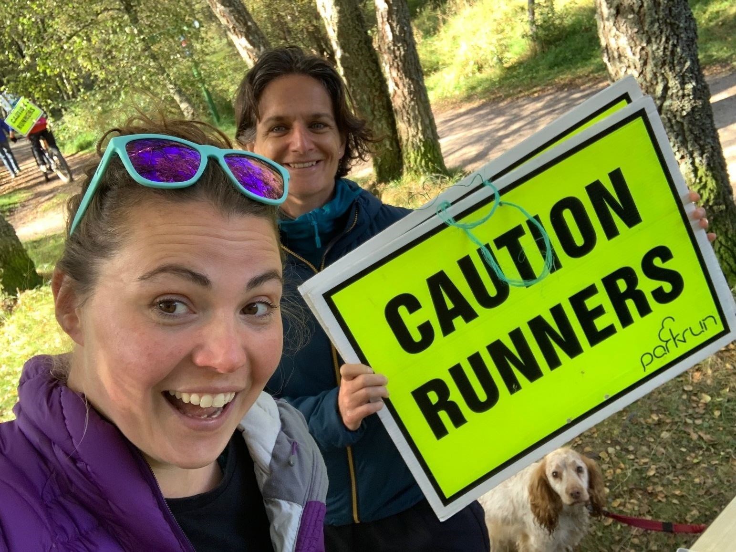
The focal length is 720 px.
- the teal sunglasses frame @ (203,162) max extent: 13.8 cm
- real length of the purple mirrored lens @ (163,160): 5.5 cm
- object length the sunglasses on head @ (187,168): 13.7 cm
